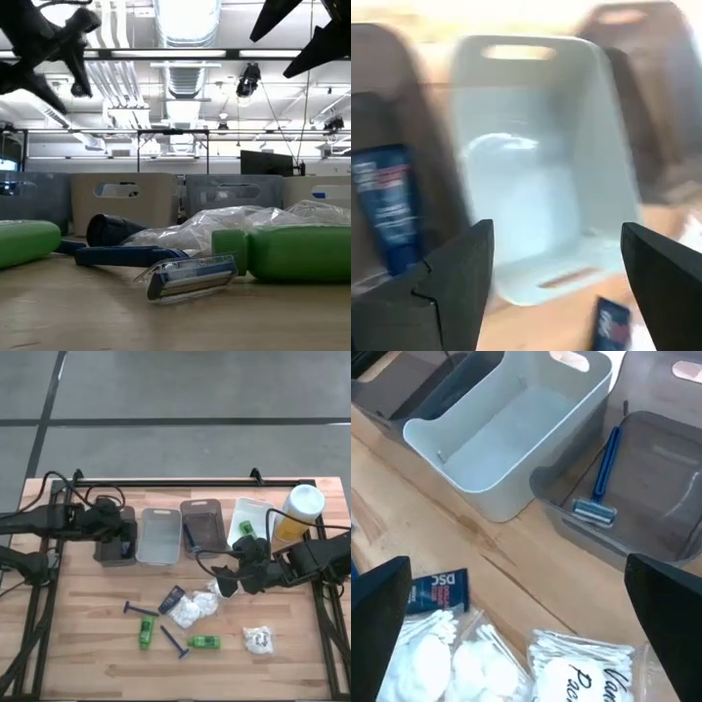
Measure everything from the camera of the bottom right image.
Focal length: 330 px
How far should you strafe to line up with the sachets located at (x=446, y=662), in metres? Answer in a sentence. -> The TCP must translate sideways to align with the sachets located at (x=446, y=662), by 0.052 m left.
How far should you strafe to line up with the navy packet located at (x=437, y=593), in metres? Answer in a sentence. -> The TCP must translate sideways to align with the navy packet located at (x=437, y=593), by 0.067 m left.
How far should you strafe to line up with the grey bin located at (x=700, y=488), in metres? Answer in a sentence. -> The TCP must translate sideways to align with the grey bin located at (x=700, y=488), by 0.187 m right.
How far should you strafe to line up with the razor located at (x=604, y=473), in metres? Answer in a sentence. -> The TCP must translate sideways to align with the razor located at (x=604, y=473), by 0.101 m right.
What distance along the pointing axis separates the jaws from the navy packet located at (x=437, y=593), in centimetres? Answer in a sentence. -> Along where the gripper points, the separation between its tips and the navy packet located at (x=437, y=593) is 18.7 cm.
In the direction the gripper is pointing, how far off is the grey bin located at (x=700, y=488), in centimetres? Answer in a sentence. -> Looking down the gripper's axis, the fingertips are behind the grey bin located at (x=700, y=488) by 21.0 cm.
